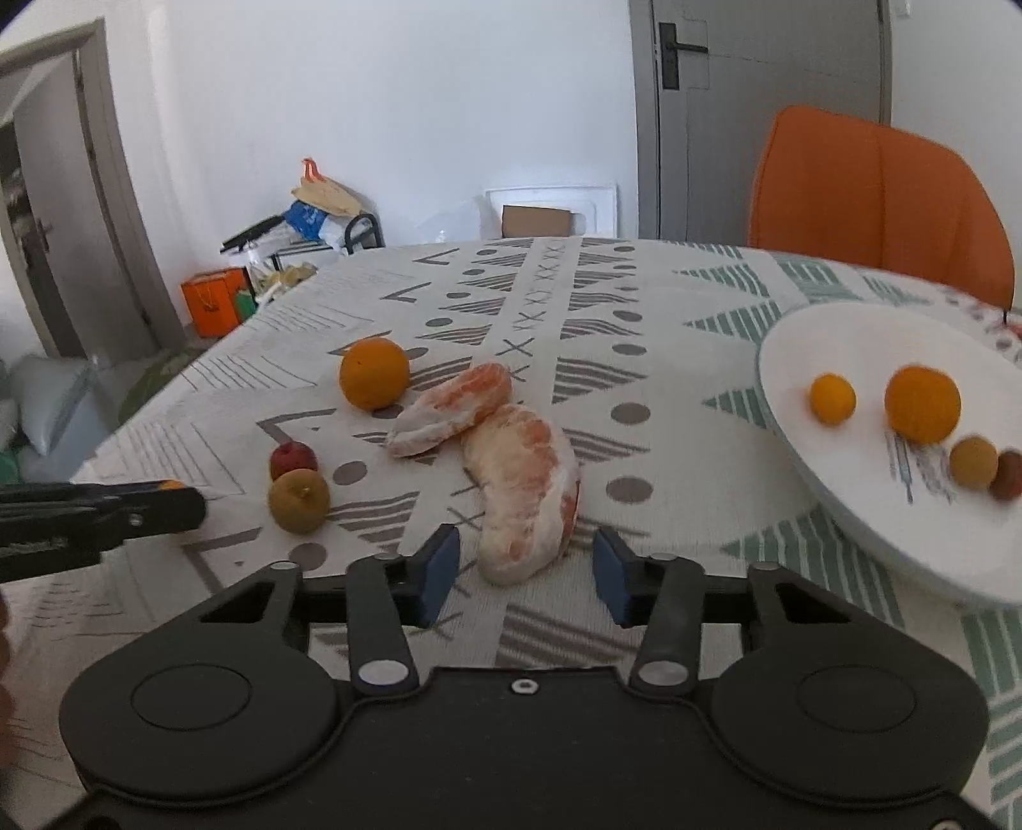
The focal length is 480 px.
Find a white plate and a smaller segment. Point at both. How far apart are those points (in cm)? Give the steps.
White plate: pixel (851, 345), depth ≈ 21.8 cm
Smaller segment: pixel (454, 410), depth ≈ 20.8 cm
Difference in the image plane ≈ 21.5 cm
Depth difference = 21.8 − 20.8 = 1.0 cm
Straight-line distance = √(difference in the image plane² + depth difference²) = √(21.5² + 1.0²) = 21.5 cm
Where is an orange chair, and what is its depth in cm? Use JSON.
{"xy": [875, 198], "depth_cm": 50.8}
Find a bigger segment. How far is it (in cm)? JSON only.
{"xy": [527, 486], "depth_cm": 17.8}
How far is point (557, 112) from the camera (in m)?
1.34
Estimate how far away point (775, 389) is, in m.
0.18
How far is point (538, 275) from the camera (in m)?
0.37
